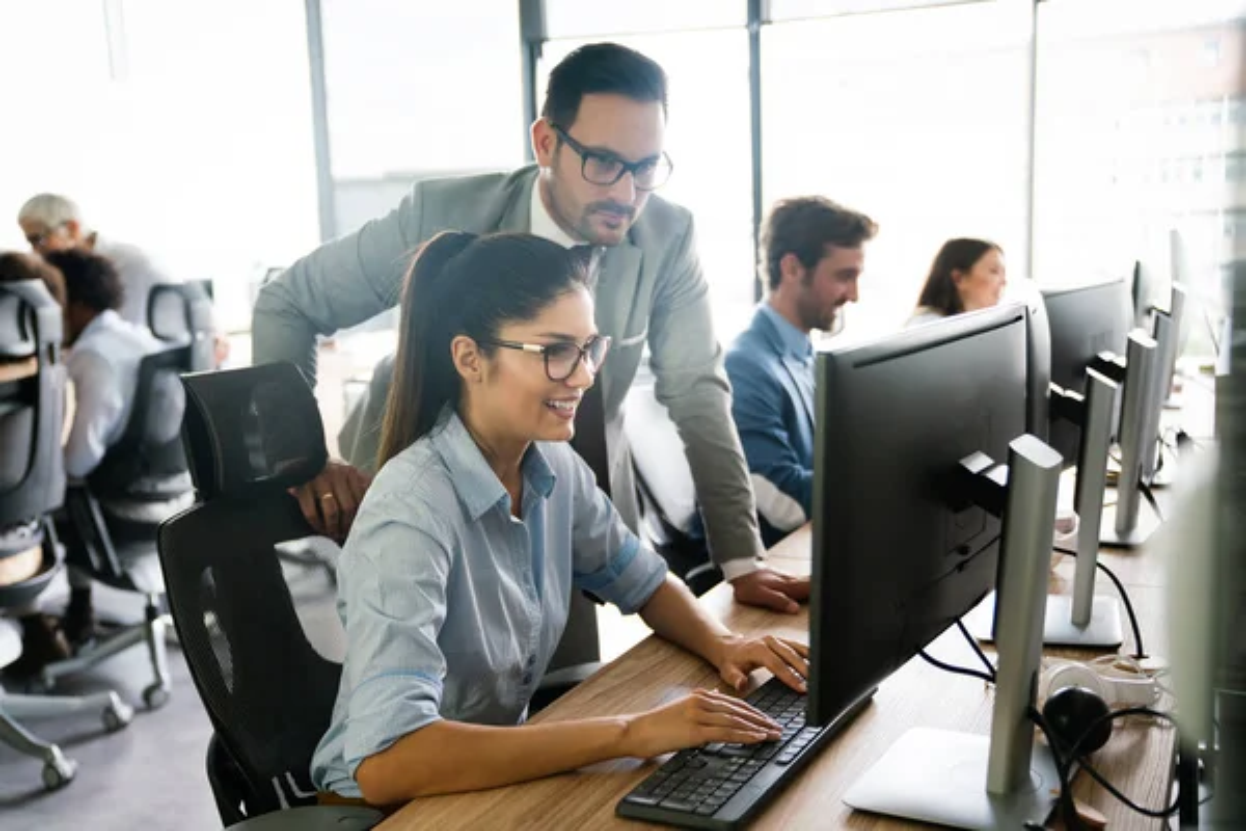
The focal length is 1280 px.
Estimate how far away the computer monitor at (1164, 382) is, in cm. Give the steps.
Edges: (1175, 282), (1145, 483)
Actual size ≈ 31.5 cm
Apparent size = √((1175 - 1145)² + (483 - 282)²) = 203 px
Depth = focal length × actual size / apparent size = 1280 × 31.5 / 203 = 198.6 cm
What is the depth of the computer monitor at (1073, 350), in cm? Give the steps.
Edges: (1062, 287), (1073, 465)
Actual size ≈ 26.6 cm
Apparent size = √((1073 - 1062)² + (465 - 287)²) = 178 px
Depth = focal length × actual size / apparent size = 1280 × 26.6 / 178 = 191.3 cm
